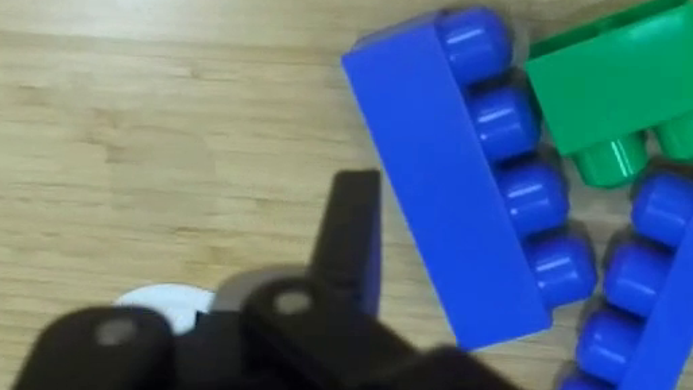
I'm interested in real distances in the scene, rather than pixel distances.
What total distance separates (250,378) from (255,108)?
11.90 inches

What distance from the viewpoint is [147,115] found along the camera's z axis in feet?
1.396

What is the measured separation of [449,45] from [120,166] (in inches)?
6.52

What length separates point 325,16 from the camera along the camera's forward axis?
39.1 cm

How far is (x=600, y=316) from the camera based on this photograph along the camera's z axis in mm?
374

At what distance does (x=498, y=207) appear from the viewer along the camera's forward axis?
35.4cm

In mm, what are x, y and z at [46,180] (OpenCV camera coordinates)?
(-127, -8, 449)

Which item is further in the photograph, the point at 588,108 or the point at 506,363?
the point at 506,363

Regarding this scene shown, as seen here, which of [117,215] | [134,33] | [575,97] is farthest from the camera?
[117,215]

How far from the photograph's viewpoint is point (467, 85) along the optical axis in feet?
1.199

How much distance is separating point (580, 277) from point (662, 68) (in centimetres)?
8.3

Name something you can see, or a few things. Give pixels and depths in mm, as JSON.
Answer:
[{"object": "green brick", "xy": [631, 76], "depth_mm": 332}, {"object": "long blue bar", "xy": [450, 182], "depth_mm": 357}, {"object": "thin blue bar", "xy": [680, 305], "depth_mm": 353}]

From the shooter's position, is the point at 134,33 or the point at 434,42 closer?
the point at 434,42

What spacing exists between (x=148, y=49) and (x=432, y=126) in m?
0.132

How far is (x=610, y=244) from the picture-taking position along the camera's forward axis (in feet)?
1.271

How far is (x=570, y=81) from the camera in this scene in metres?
0.338

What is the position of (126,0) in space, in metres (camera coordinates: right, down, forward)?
(-0.088, -0.079, 0.410)

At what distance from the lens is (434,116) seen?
1.145 feet
